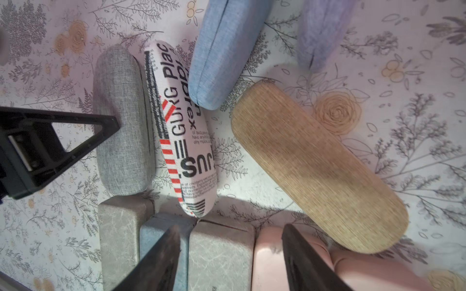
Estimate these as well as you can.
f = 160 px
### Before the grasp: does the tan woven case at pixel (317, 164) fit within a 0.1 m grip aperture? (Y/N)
Y

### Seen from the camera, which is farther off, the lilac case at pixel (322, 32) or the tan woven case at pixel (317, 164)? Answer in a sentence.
I think the tan woven case.

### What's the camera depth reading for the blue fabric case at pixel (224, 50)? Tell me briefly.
Roughly 0.134 m.

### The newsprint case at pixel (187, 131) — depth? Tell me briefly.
Roughly 0.150 m.

